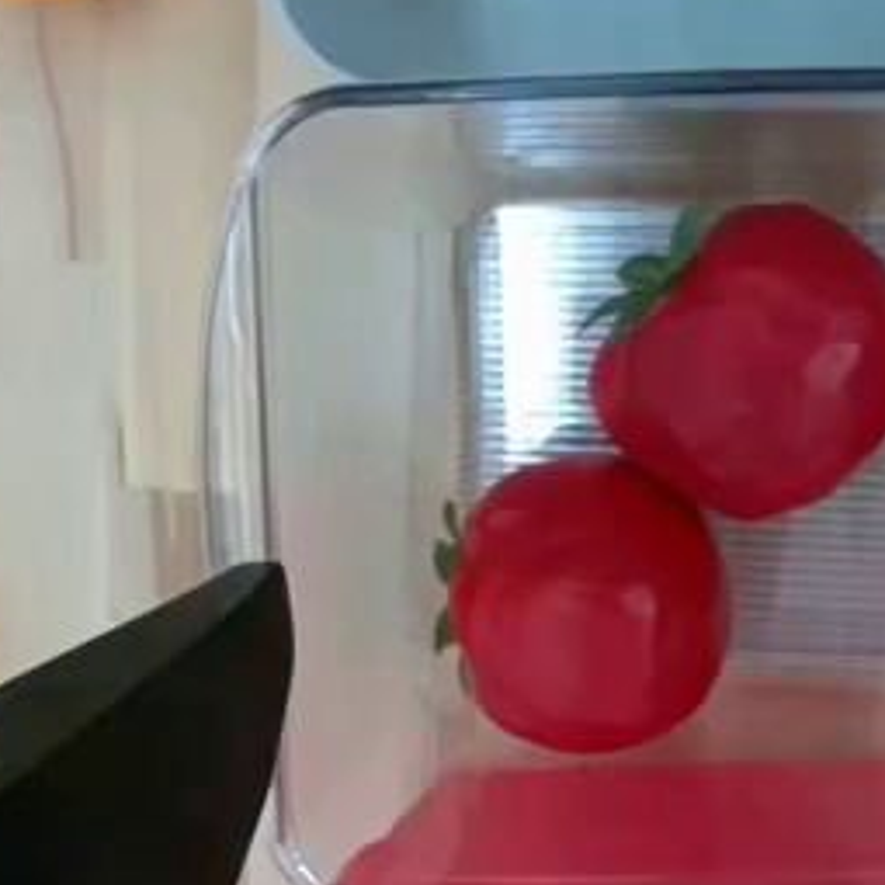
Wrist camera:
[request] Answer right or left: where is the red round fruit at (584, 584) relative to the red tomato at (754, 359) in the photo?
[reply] left
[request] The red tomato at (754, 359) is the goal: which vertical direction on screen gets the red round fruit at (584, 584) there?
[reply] up
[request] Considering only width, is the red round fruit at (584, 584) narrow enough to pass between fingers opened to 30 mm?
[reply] Nope.
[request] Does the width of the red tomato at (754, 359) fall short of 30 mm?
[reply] Nope.
